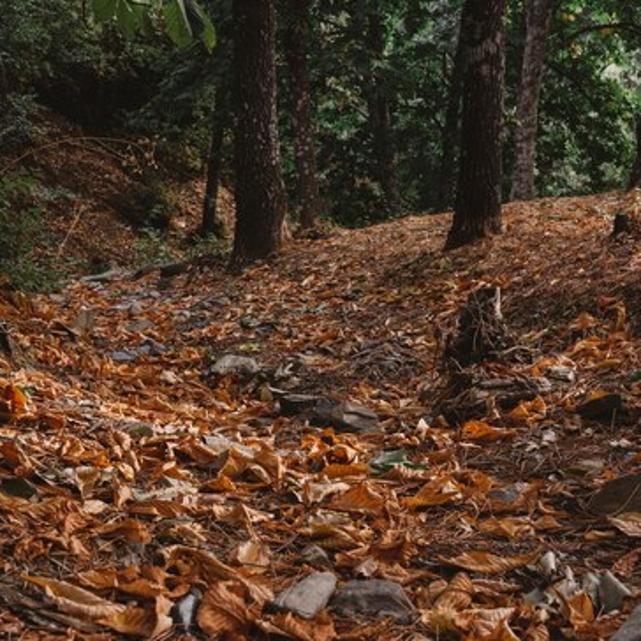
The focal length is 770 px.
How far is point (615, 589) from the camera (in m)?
1.889
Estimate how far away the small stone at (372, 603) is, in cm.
186.7
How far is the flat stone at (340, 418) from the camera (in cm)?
368.8
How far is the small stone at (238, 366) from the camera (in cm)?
486.3
